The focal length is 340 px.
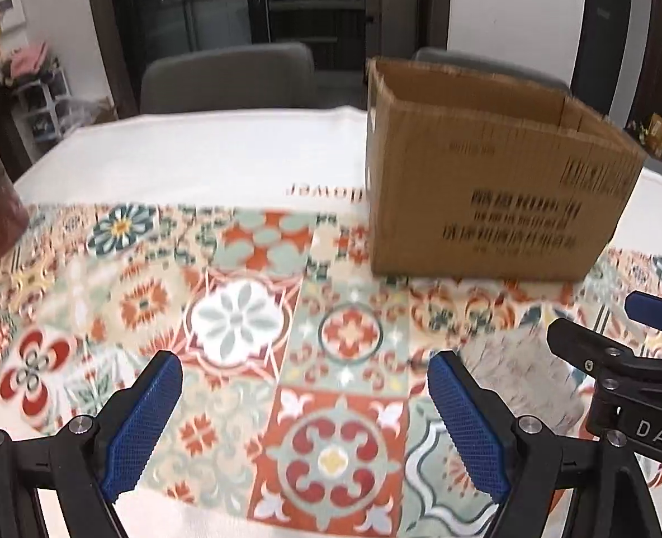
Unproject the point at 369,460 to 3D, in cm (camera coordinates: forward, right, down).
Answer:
(19.5, 2.7, 12.2)

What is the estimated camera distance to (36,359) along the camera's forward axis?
8.83 inches

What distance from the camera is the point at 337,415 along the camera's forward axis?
8.52 inches

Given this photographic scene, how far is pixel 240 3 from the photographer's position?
1099mm

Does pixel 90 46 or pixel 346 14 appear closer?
pixel 90 46

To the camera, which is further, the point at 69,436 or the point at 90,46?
the point at 90,46

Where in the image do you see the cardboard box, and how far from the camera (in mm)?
(488,195), 225 mm

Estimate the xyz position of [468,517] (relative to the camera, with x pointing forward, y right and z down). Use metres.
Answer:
(0.163, 0.090, 0.157)

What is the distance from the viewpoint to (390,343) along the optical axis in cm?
25.5

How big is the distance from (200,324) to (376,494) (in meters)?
0.186

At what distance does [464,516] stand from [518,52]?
1.482m

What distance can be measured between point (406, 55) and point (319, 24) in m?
1.863

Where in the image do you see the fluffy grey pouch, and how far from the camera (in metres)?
(527, 380), 0.200 metres

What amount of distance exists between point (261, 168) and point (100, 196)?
0.237m

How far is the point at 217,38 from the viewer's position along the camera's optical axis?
1.227 m

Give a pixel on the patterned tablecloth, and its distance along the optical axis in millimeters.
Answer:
(253, 307), 276 millimeters

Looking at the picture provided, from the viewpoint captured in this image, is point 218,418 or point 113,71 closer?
point 218,418

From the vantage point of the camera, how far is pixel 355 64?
2.819 m

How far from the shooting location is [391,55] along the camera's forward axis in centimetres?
131.9

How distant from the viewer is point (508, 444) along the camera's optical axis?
0.221 ft
